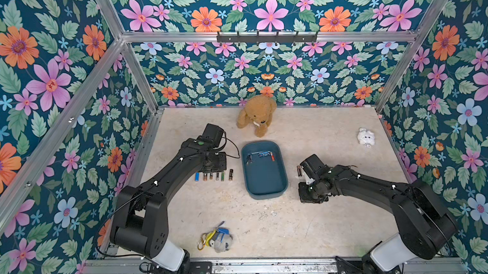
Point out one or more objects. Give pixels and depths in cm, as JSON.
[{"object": "teal plastic storage tray", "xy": [266, 179], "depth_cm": 94.7}, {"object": "brown teddy bear", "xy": [257, 111], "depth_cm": 97.9}]
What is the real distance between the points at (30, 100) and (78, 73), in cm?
19.0
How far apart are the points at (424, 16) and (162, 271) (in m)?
1.27
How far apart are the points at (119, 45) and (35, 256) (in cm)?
74.9
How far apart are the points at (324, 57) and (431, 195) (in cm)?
74.5
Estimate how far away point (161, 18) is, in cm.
90.8
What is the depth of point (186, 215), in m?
0.88
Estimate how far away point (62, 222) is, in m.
0.70
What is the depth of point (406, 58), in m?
1.02
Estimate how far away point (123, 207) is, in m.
0.44
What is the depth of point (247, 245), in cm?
81.2
